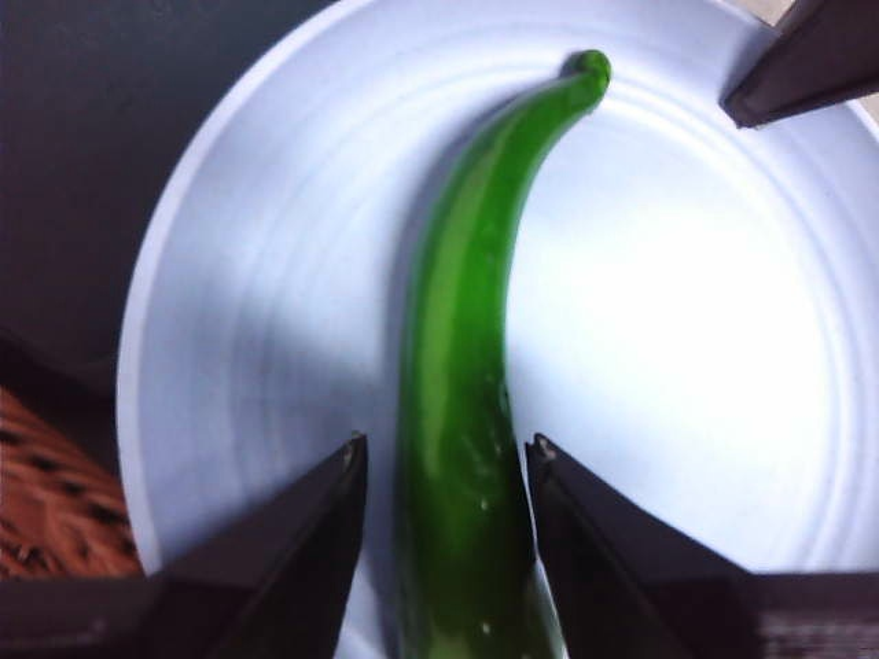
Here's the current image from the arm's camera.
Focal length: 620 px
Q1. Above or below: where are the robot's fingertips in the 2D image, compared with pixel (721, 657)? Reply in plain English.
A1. The robot's fingertips appear above pixel (721, 657) in the 2D image.

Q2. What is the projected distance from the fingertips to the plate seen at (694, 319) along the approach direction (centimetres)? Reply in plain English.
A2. Only counting the approach direction, the plate seen at (694, 319) is forward of the fingertip plane by 5.7 cm.

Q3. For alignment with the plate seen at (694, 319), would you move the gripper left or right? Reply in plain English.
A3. With respect to the fingers, the plate seen at (694, 319) is located on the right.

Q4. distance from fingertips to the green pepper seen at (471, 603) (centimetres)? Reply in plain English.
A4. Measured from the fingertips, the green pepper seen at (471, 603) is 2.9 cm away.

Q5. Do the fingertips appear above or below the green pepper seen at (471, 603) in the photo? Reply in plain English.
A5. The fingertips appear above the green pepper seen at (471, 603) in the photo.

